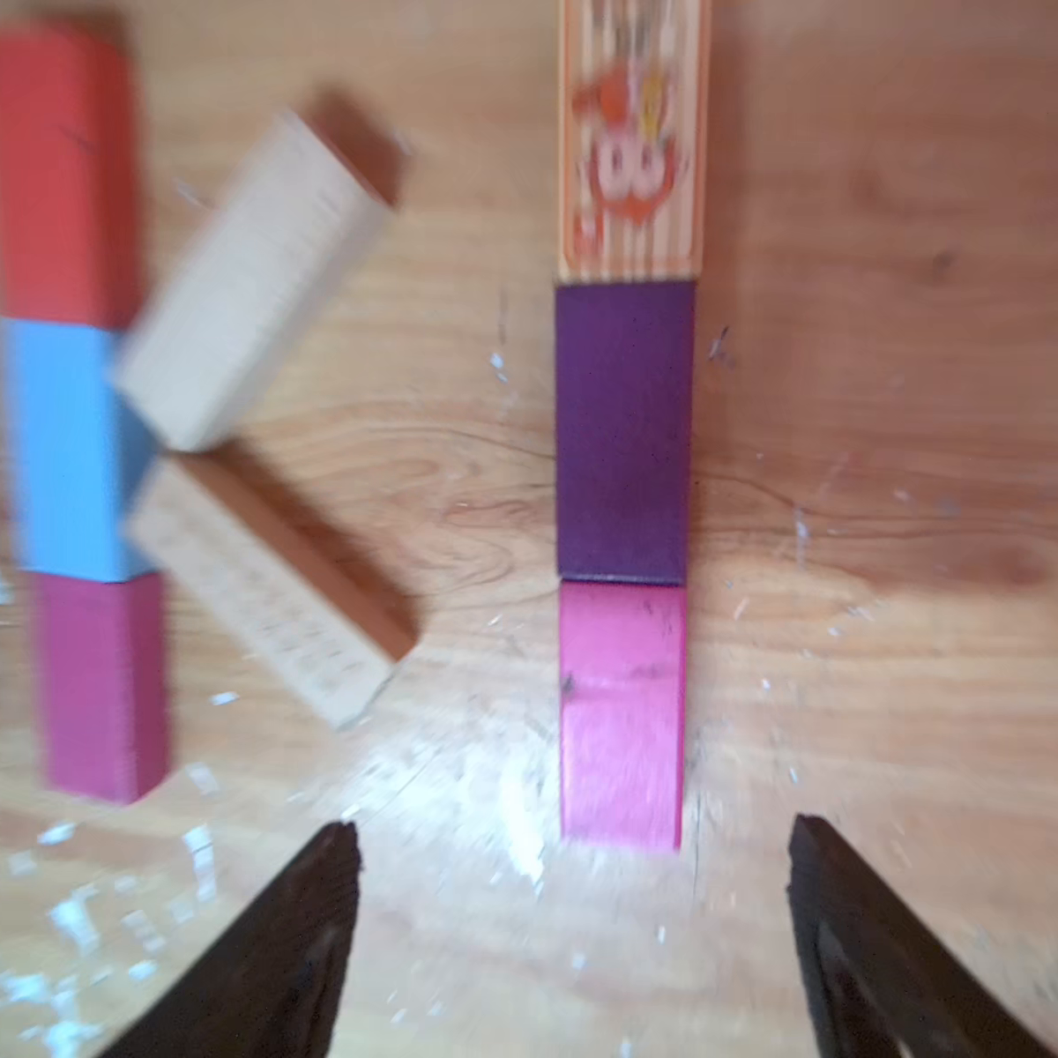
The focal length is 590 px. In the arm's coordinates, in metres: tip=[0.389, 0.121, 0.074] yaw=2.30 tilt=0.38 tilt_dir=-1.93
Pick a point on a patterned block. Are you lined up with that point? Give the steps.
Patterned block: pixel (631, 138)
Where the gripper would land: (613, 727)
Error right in the picture: about 0.002 m
Error up in the picture: about 0.116 m
Picture right, in the arm's axes = (cos(yaw), sin(yaw)) = (cos(2.30), sin(2.30)) = (-0.666, 0.746)
Picture up, in the arm's axes = (-sin(yaw), cos(yaw)) = (-0.746, -0.666)
Move = error right * picture right + error up * picture up = 0.002 * (-0.666, 0.746) + 0.116 * (-0.746, -0.666) = (-0.088, -0.076) m
Goal = tip + move = (0.389, 0.121) + (-0.088, -0.076) = (0.301, 0.045) m
Distance to move = sqrt((-0.088)^2 + (-0.076)^2) = 0.116 m
Lined up (within 0.02 m)? 0.116 >= 0.02, so no
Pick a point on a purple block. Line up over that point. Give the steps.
Purple block: pixel (622, 430)
Where the gripper would land: (613, 727)
Error right in the picture: about 0.001 m
Error up in the picture: about 0.063 m
Picture right, in the arm's axes = (cos(yaw), sin(yaw)) = (cos(2.30), sin(2.30)) = (-0.666, 0.746)
Picture up, in the arm's axes = (-sin(yaw), cos(yaw)) = (-0.746, -0.666)
Move = error right * picture right + error up * picture up = 0.001 * (-0.666, 0.746) + 0.063 * (-0.746, -0.666) = (-0.048, -0.041) m
Goal = tip + move = (0.389, 0.121) + (-0.048, -0.041) = (0.341, 0.080) m
Distance to move = sqrt((-0.048)^2 + (-0.041)^2) = 0.063 m
Lined up before moving (within 0.02 m)? 0.063 >= 0.02, so no
